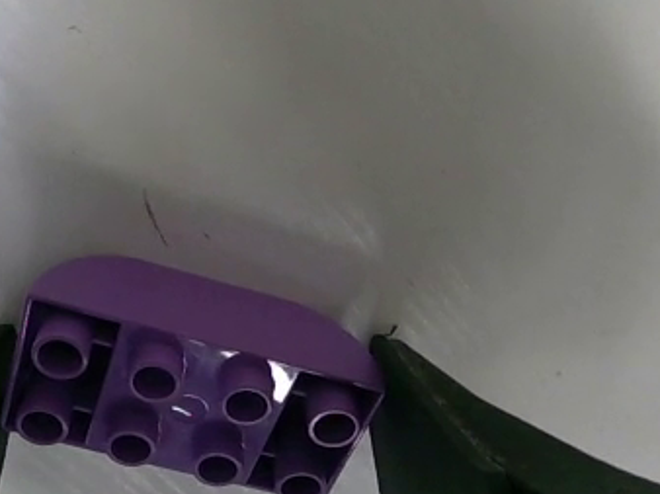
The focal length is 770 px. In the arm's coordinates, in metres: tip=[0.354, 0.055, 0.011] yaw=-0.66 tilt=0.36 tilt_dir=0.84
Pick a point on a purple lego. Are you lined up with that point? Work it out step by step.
Purple lego: pixel (217, 383)
Spot straight below the gripper: (189, 350)
Offset right in the image ~ 0.005 m
Offset up in the image ~ 0.009 m (measured in the arm's xy plane; from this camera angle, the point appears below the landing spot)
Image right, in the arm's axes = (cos(yaw), sin(yaw)) = (cos(-0.66), sin(-0.66)) = (0.790, -0.613)
Image up, in the arm's axes = (-sin(yaw), cos(yaw)) = (0.613, 0.790)
Move = offset right * image right + offset up * image up = 0.005 * (0.790, -0.613) + 0.009 * (0.613, 0.790) = (0.009, 0.004) m
Target = tip + move = (0.354, 0.055) + (0.009, 0.004) = (0.363, 0.059) m
Length of the move = sqrt(0.009**2 + 0.004**2) = 0.010 m
Lined up (within 0.02 m)? 0.010 < 0.02, so yes
